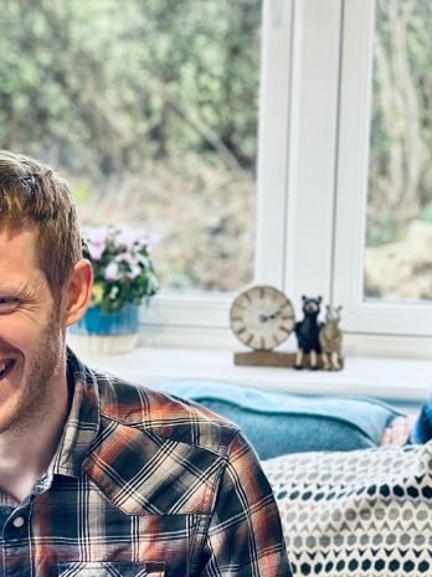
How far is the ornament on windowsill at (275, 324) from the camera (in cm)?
291.6
